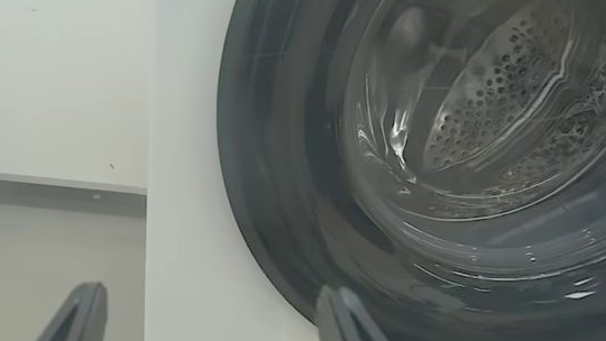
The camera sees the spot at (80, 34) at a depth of 1072 mm.
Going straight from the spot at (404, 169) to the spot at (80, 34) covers 803 mm.
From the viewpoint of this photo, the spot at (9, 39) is 1058 mm away.
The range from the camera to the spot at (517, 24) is 497 mm.
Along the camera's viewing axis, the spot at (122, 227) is 1166 mm out.
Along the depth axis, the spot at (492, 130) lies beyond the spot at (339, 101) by 76 mm.
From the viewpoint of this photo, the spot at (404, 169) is 533 mm away.
